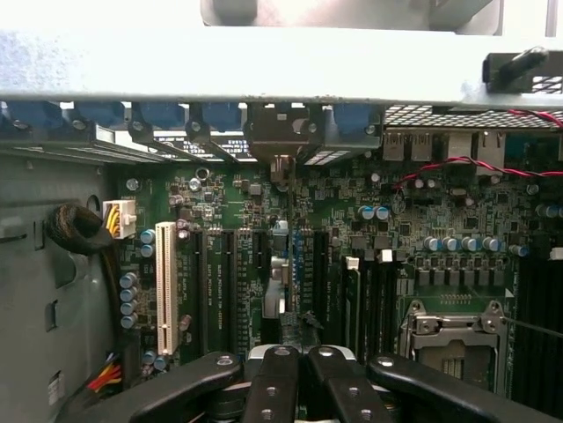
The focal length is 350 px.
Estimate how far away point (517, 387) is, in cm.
24.4
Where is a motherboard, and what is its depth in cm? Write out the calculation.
Position in the image: (382, 253)
Edge pixels: (121, 254), (517, 265)
Apparent size = √((517 - 121)² + (265 - 254)²) = 396 px
Real size ≈ 27.2 cm
Depth = focal length · real size / apparent size = 350 · 27.2 / 396 = 24.0 cm
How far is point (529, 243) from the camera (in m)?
0.237
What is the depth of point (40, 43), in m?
0.079
